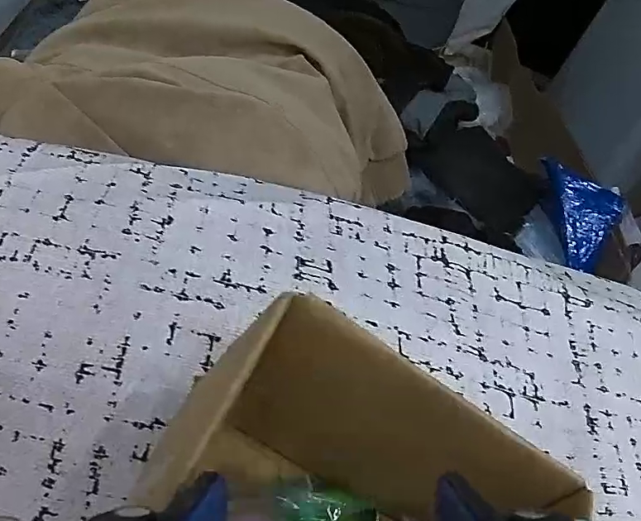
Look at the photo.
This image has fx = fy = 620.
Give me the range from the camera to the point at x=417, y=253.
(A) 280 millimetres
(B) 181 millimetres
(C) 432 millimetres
(C)

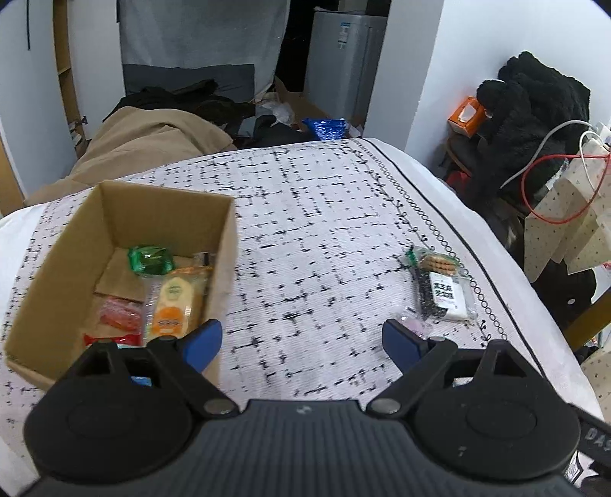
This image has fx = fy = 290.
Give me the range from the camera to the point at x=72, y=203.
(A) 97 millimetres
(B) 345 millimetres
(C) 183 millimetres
(B)

